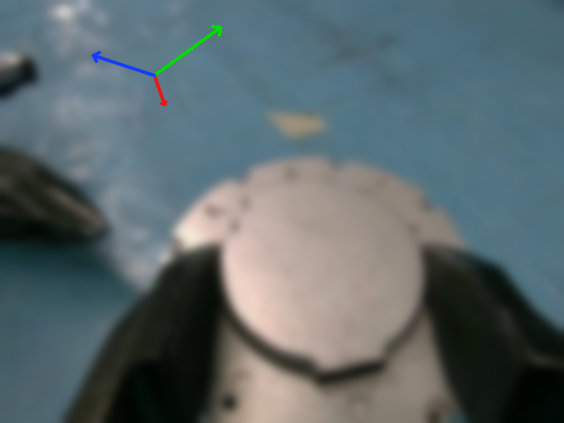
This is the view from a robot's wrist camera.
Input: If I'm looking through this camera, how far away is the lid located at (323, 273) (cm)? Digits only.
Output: 9.4
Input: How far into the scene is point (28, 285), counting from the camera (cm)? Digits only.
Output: 14.4
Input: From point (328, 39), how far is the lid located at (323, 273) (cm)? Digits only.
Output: 23.4
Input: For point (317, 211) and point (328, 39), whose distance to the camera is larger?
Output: point (328, 39)
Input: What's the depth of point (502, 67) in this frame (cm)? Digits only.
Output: 25.2
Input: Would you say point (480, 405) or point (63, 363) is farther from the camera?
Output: point (63, 363)
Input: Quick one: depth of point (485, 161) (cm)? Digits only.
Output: 18.9
